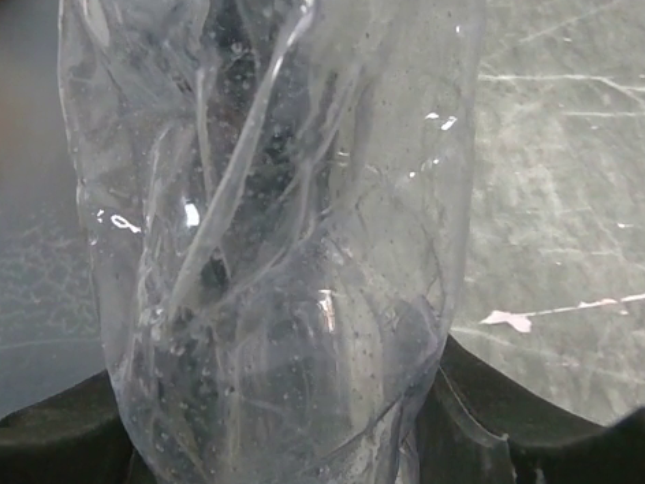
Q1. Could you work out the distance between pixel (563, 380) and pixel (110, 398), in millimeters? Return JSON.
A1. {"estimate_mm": 354}

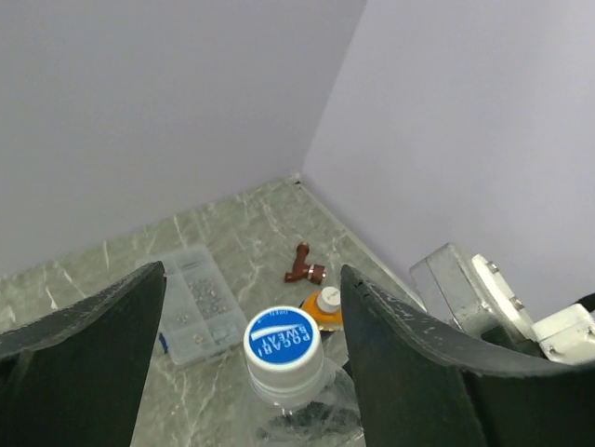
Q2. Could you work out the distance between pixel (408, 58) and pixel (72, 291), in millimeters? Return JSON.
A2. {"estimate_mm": 734}

